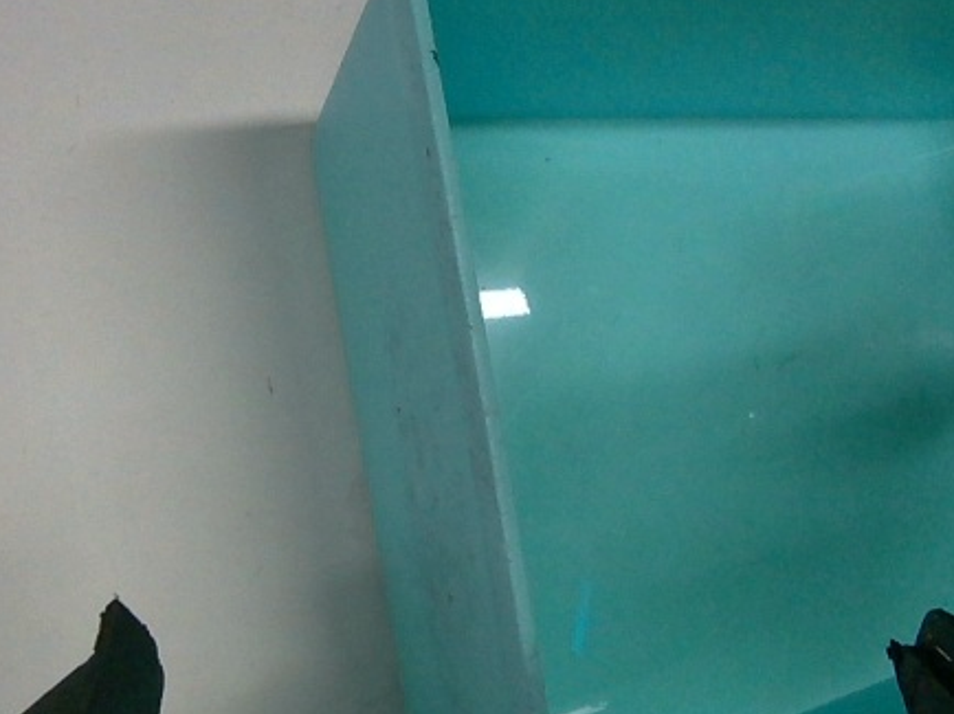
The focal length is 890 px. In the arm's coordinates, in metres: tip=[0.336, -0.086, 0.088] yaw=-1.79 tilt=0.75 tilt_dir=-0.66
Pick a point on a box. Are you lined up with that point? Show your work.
Box: pixel (735, 218)
Where the gripper would land if lowered vertically: (293, 615)
Offset right in the image ≈ 0.154 m
Offset up in the image ≈ 0.129 m
Image right, in the arm's axes = (cos(yaw), sin(yaw)) = (cos(-1.79), sin(-1.79)) = (-0.217, -0.976)
Image up, in the arm's axes = (-sin(yaw), cos(yaw)) = (0.976, -0.217)
Move = offset right × image right + offset up × image up = 0.154 × (-0.217, -0.976) + 0.129 × (0.976, -0.217) = (0.092, -0.178) m
Goal = tip + move = (0.336, -0.086) + (0.092, -0.178) = (0.428, -0.264) m
Distance to move = √(0.092² + (-0.178)²) = 0.200 m
Lined up (within 0.02 m)? 0.200 ≥ 0.02, so no
